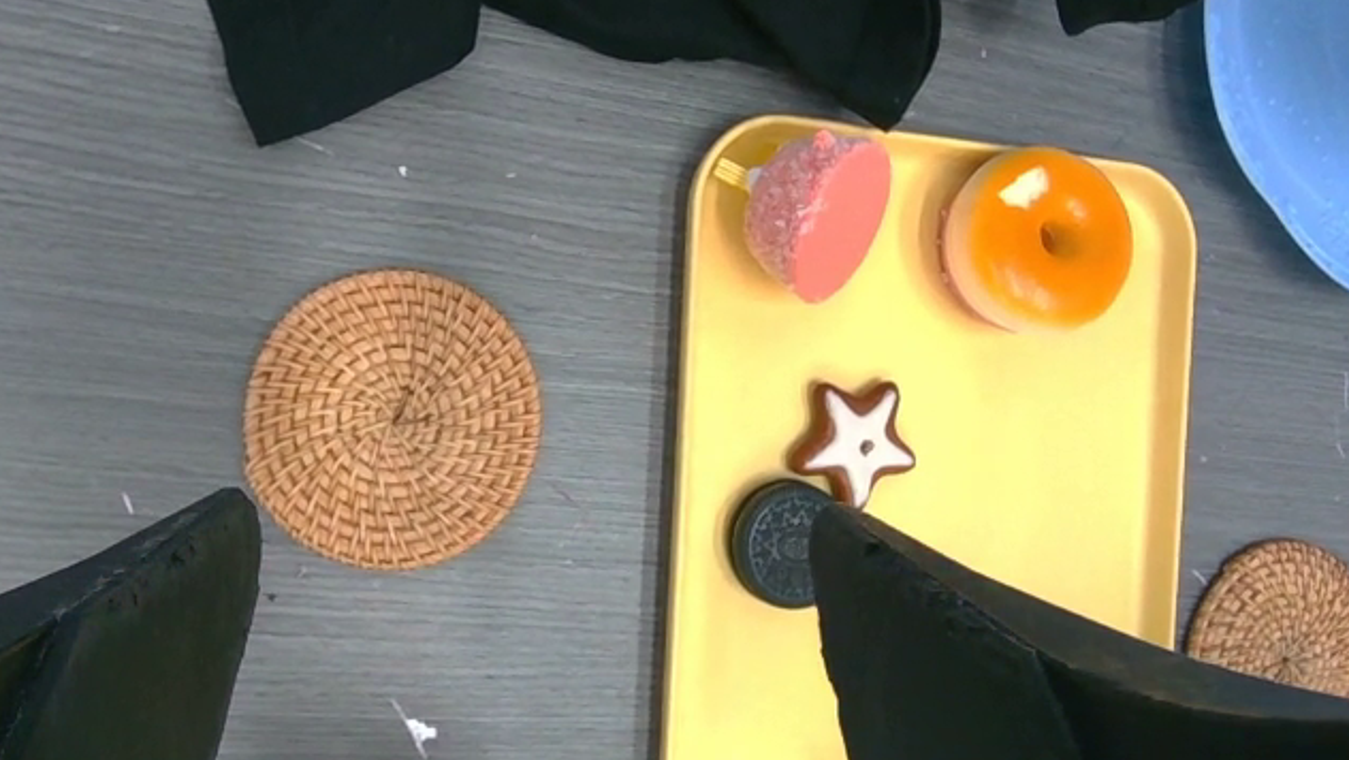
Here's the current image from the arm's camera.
In this photo, the way the pink sweet must go, left or right, to reach the yellow tray at x=1038, y=415 is right.
Left/right direction to push the yellow tray at x=1038, y=415 to the woven coaster at x=389, y=402: left.
The translation of the star cookie at x=854, y=451 that puts it where the pink sweet at x=818, y=201 is, in camera coordinates, is 3 centimetres to the left, 8 centimetres up and 5 centimetres back.
The way the pink sweet must go, vertically in the frame, to land at the woven coaster at x=389, y=402 is down.
